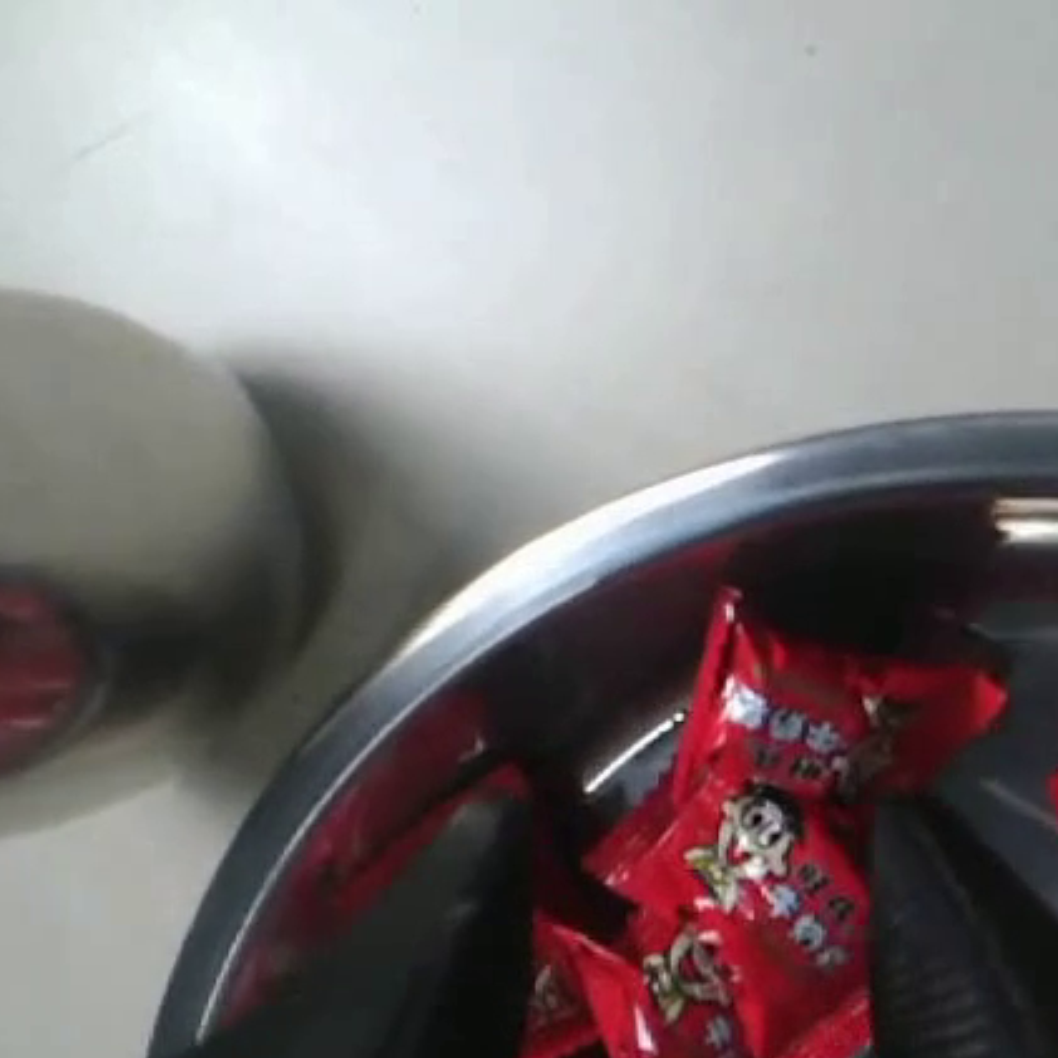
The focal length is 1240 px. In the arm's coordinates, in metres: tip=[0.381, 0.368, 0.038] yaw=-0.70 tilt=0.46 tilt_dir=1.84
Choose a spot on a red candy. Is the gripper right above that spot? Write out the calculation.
Red candy: at (755, 910)
Where the gripper would land: (805, 787)
Error right in the picture ≈ -0.006 m
Error up in the picture ≈ -0.017 m
Picture right, in the arm's axes = (cos(yaw), sin(yaw)) = (cos(-0.70), sin(-0.70)) = (0.765, -0.644)
Picture up, in the arm's axes = (-sin(yaw), cos(yaw)) = (0.644, 0.765)
Move = error right × picture right + error up × picture up = -0.006 × (0.765, -0.644) + (-0.017) × (0.644, 0.765) = (-0.016, -0.009) m
Target = tip + move = (0.381, 0.368) + (-0.016, -0.009) = (0.365, 0.359) m
Length of the move = √((-0.016)² + (-0.009)²) = 0.018 m
Lined up (within 0.02 m)? 0.018 < 0.02, so yes
